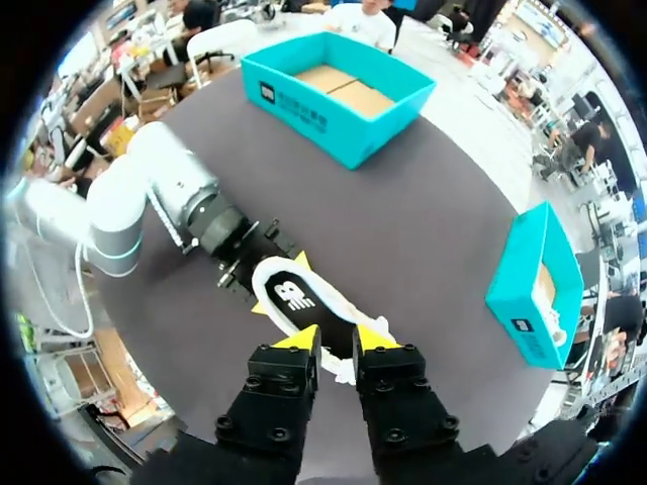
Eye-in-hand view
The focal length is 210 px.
How far away does pixel x=451, y=176 sit from the point where this was shot?
A. 46 centimeters
B. 23 centimeters
C. 89 centimeters
D. 174 centimeters
A
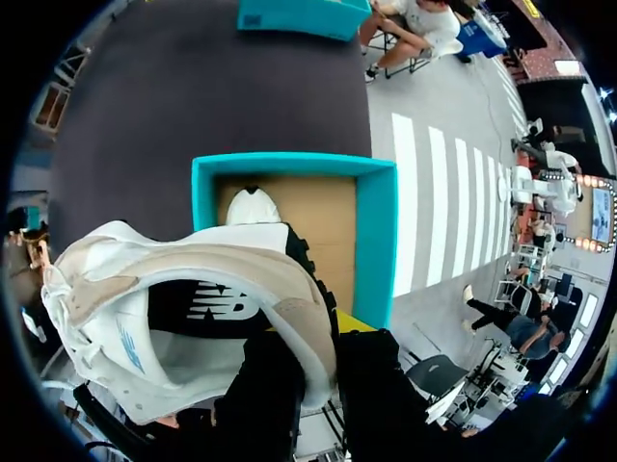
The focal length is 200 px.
How far away does pixel x=237, y=112 sit from the point where this was shot?
A. 33 centimeters
B. 13 centimeters
C. 21 centimeters
D. 52 centimeters
A
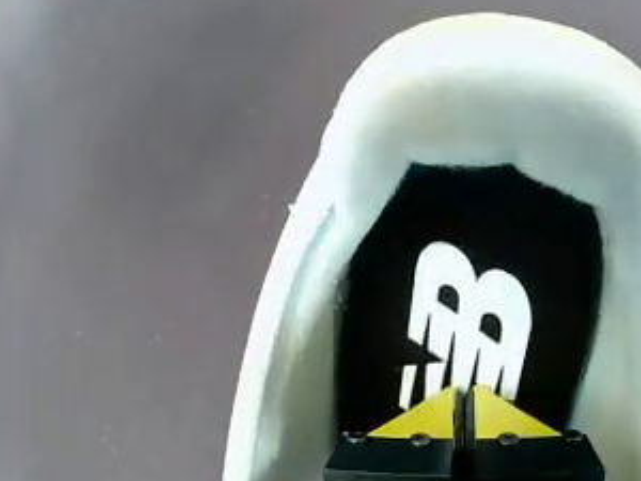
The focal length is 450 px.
How far away does pixel x=400, y=364 sit from the point where this was shot?
A. 7 centimeters
B. 12 centimeters
C. 4 centimeters
D. 20 centimeters
B
